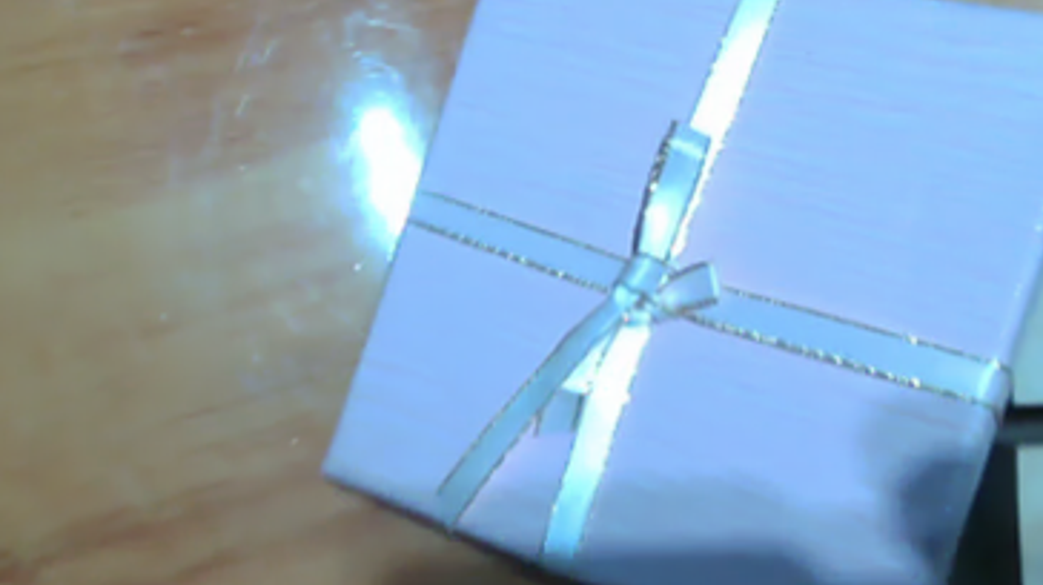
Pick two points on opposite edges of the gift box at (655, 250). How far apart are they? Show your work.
True size ≈ 14.8 cm
Edge pixels: (421, 172), (1006, 367)
Size in the image = sqrt((1006 - 421)^2 + (367 - 172)^2) = 617 px
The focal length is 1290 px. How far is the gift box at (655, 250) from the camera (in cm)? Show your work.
Distance from the camera = focal length * true size / size in the image = 1290 * 14.8 / 617 = 30.9 cm
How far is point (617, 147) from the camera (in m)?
0.317
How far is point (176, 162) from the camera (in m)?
0.370
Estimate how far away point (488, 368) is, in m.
0.324
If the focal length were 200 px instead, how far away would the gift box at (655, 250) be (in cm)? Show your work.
Distance from the camera = focal length * true size / size in the image = 200 * 14.8 / 617 = 4.8 cm
